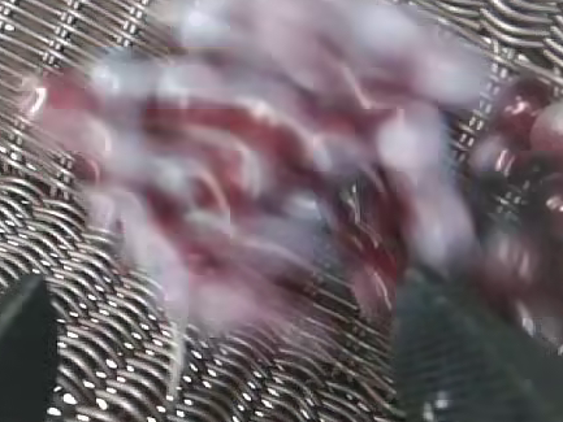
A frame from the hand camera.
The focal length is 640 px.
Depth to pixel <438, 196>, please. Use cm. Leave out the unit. 22.4
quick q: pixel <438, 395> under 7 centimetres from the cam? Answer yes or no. no
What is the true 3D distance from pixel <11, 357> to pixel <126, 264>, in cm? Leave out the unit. 16.0
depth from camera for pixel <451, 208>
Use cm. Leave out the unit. 22.5
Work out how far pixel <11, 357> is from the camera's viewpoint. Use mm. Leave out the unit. 97
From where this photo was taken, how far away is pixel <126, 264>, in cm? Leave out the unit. 25.5
